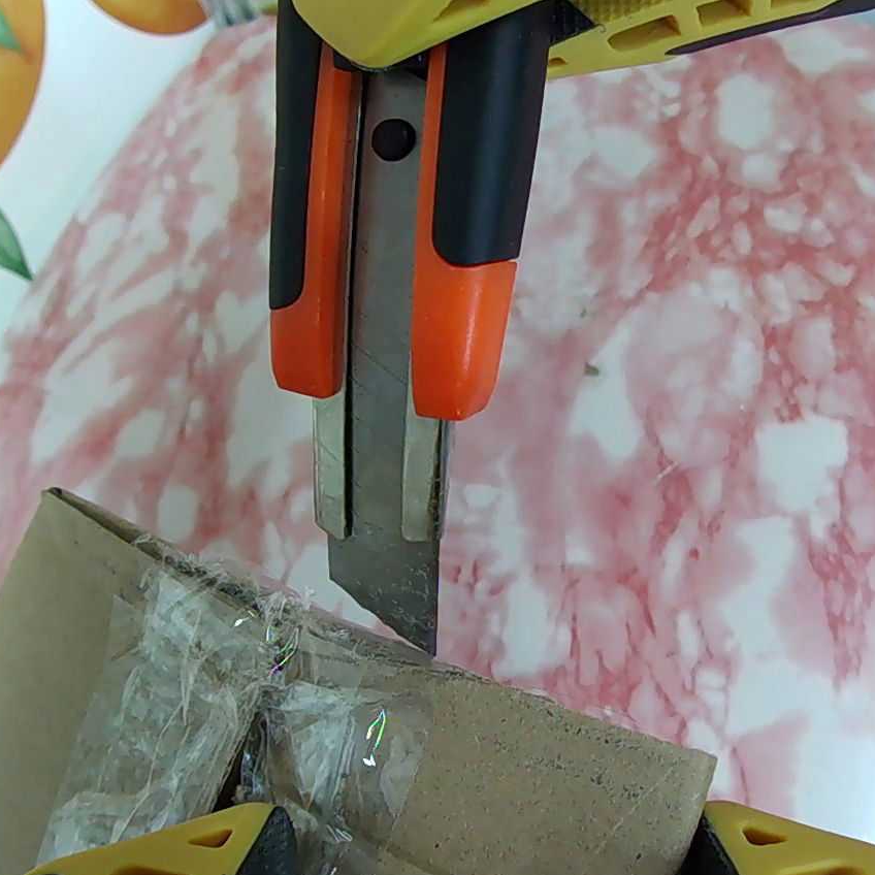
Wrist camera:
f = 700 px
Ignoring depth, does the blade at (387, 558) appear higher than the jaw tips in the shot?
yes
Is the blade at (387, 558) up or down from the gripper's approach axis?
up
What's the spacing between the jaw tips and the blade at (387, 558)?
0.038 m
